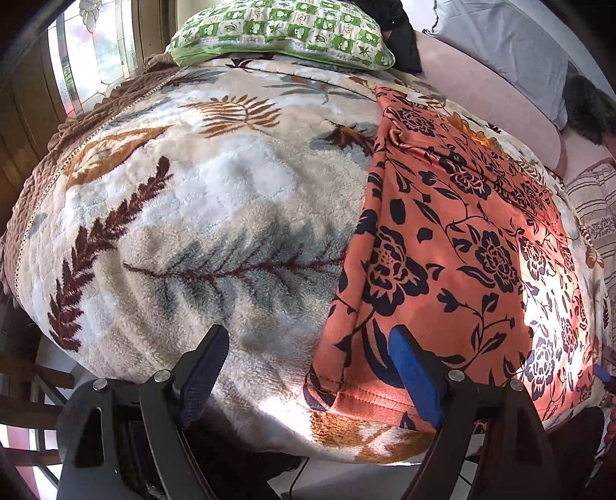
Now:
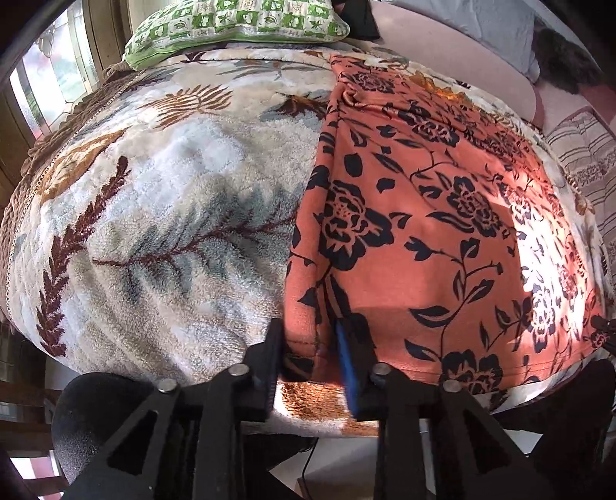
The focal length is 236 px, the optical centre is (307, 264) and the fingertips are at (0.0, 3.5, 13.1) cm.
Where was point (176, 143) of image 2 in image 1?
[226, 157]
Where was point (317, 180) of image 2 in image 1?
[365, 226]
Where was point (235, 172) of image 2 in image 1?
[288, 202]
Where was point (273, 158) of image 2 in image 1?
[324, 192]
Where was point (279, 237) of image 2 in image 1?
[328, 276]
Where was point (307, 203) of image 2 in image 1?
[356, 250]
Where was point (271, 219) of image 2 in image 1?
[320, 257]
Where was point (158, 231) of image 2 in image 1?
[200, 249]
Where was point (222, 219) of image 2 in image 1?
[274, 252]
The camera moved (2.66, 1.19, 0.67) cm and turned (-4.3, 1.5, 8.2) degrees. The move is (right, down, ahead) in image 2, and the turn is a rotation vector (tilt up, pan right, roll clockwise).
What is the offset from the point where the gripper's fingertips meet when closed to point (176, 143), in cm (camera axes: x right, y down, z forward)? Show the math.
Match in image 1: (226, 157)
Lens distortion: too large to triangulate
Depth by eye ~ 16.7 cm
Right of the camera ~ -11.6 cm
Down from the camera ~ -10.8 cm
From the fingertips = (right, down, depth) - fingertips = (-11.6, -10.8, 16.7) - (0.0, 3.5, 13.1) = (-11.6, -14.3, 3.6) cm
Would closing now pinch that exact spot? no
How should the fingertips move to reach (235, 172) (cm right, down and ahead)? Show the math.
Match in image 1: (288, 202)
Lens distortion: too large to triangulate
Depth by eye ~ 16.0 cm
Right of the camera ~ -5.3 cm
Down from the camera ~ -6.8 cm
From the fingertips = (right, down, depth) - fingertips = (-5.3, -6.8, 16.0) - (0.0, 3.5, 13.1) = (-5.3, -10.3, 2.9) cm
Would closing now pinch that exact spot? no
